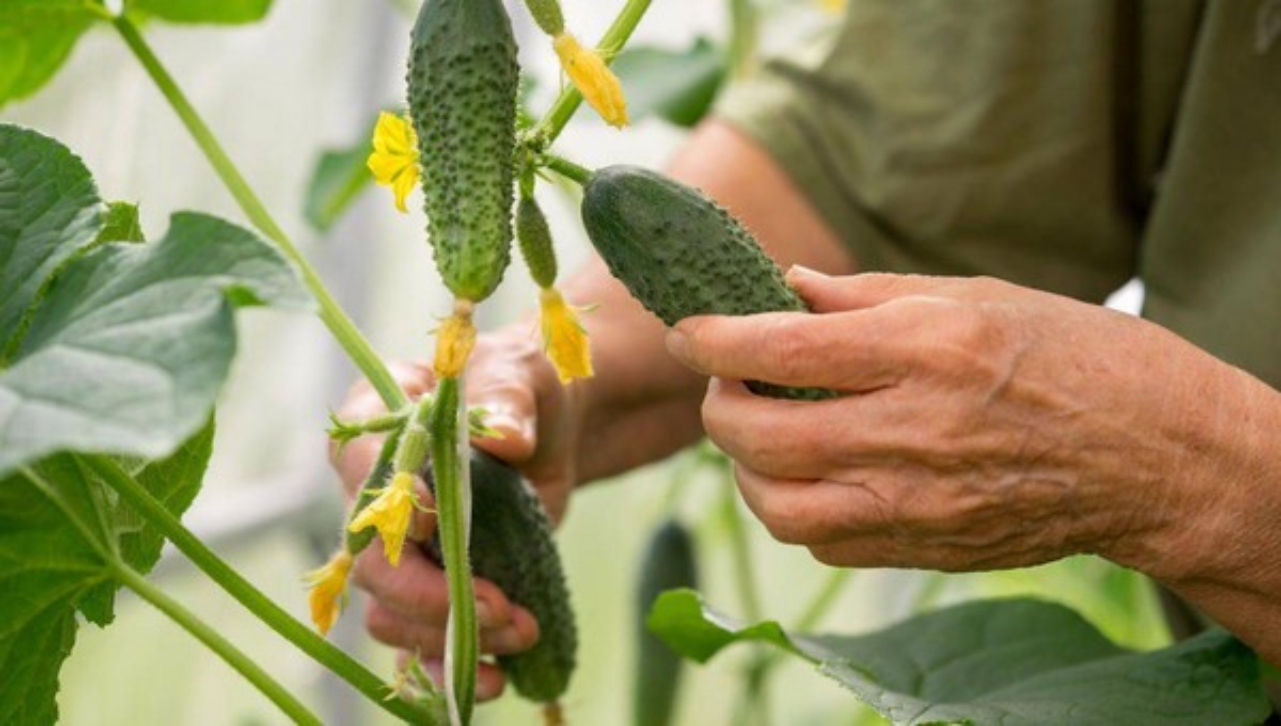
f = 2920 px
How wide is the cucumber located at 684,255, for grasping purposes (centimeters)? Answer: About 3.5 centimeters, judging by the image.
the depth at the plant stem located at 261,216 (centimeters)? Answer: I'd estimate 92.7 centimeters.
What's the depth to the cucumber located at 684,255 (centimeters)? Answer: About 82.6 centimeters.
